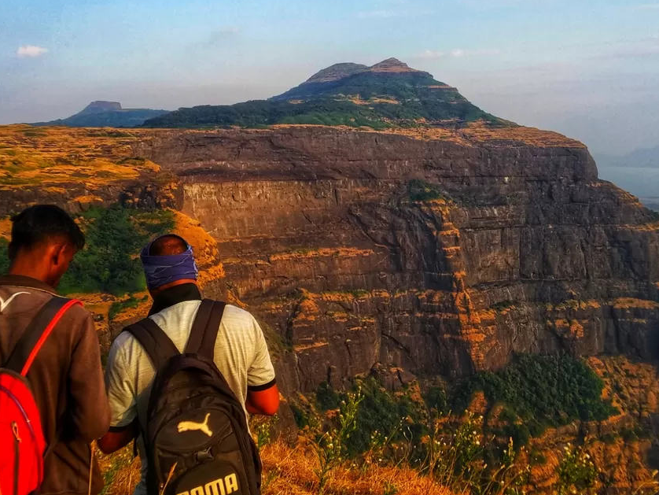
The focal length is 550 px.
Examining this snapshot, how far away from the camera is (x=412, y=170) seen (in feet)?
154

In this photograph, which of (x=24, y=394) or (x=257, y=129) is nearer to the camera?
(x=24, y=394)

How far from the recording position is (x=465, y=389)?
127 feet

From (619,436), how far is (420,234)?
64.8ft

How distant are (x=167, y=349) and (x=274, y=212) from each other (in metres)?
39.7

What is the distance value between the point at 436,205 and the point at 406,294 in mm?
7739

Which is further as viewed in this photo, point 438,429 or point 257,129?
point 257,129

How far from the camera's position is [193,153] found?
41.1 meters

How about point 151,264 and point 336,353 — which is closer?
point 151,264

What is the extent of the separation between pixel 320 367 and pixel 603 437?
19585 mm

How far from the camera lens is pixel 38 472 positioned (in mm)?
2355

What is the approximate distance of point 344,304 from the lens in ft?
131

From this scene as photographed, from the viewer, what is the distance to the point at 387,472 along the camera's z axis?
17.9 ft

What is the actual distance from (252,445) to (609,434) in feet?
132

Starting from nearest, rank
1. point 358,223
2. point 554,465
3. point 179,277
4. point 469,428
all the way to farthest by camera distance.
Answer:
point 179,277 < point 554,465 < point 469,428 < point 358,223

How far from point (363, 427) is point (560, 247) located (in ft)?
77.1

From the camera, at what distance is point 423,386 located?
3965 centimetres

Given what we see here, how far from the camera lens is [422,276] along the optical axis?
42.6m

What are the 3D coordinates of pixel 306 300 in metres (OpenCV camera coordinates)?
(-1.50, 3.64, 38.62)

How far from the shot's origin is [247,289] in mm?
38557

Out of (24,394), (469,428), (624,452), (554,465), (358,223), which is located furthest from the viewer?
(358,223)

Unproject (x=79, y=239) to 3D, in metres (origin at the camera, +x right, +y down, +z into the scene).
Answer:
(-1.26, -0.04, 2.92)

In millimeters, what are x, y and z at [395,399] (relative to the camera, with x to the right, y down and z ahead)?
(4634, 10480, 38014)
